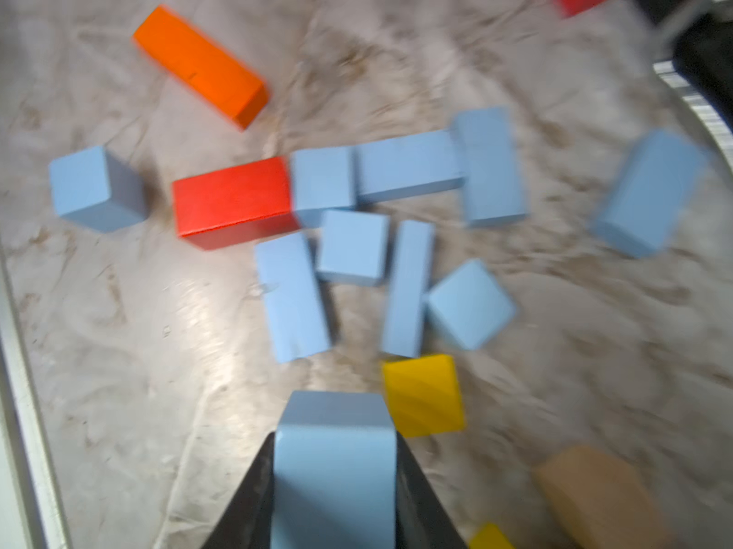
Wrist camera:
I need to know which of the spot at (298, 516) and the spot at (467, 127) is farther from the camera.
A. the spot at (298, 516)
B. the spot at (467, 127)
B. the spot at (467, 127)
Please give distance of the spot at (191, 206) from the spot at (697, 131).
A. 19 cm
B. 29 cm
B. 29 cm
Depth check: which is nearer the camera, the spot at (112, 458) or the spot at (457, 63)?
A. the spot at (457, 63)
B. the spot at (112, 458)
B. the spot at (112, 458)
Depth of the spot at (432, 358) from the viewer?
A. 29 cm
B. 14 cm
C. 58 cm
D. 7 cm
B. 14 cm
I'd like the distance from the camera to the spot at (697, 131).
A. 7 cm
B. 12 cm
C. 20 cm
C. 20 cm
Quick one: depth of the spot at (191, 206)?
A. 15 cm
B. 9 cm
A. 15 cm
